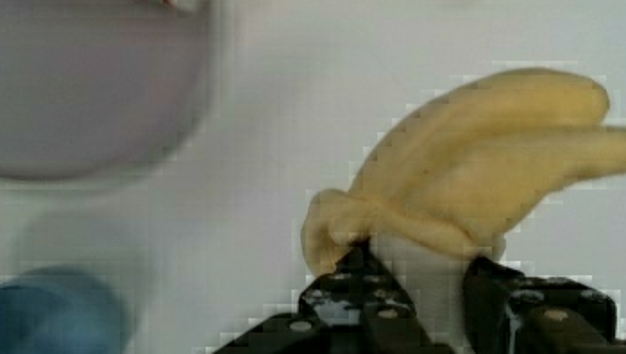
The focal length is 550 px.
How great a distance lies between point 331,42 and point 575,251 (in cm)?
22.2

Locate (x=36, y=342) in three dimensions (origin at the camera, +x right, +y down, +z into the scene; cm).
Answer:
(-18.7, 11.2, 37.5)

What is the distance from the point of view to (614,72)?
1.278ft

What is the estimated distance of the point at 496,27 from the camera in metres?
0.387

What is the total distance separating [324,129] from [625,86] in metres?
0.213

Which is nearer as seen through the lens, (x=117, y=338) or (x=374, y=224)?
(x=374, y=224)

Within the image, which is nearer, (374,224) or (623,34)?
(374,224)

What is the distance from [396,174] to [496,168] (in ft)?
0.095

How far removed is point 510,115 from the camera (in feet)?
0.550

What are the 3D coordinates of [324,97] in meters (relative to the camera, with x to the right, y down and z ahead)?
(0.008, -0.055, 0.382)

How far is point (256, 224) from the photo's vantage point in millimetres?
382

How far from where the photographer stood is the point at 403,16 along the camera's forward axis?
386mm

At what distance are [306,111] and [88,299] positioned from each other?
0.195 meters

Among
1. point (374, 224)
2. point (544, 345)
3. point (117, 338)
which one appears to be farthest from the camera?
point (117, 338)

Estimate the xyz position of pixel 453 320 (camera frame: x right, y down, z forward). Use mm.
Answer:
(40, 41, 159)

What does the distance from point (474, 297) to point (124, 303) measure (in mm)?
291

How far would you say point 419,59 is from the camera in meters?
0.385

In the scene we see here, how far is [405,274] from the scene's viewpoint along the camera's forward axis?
16.1cm

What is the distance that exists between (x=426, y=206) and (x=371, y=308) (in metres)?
0.056

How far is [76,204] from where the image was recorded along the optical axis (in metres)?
0.380

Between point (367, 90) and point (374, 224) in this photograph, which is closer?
point (374, 224)

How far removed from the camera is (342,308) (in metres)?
0.117

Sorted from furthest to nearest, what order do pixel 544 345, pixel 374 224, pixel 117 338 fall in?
pixel 117 338 → pixel 374 224 → pixel 544 345
